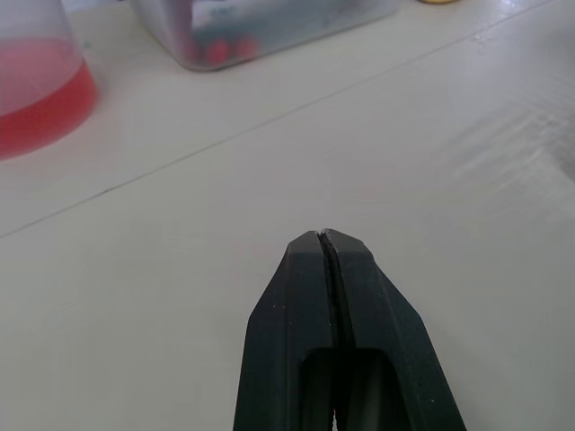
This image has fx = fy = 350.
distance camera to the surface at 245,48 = 39.0 cm
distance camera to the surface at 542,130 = 33.1 cm
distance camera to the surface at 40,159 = 31.7 cm
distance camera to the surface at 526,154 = 30.8 cm
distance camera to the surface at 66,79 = 32.6 cm
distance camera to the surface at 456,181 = 28.5 cm
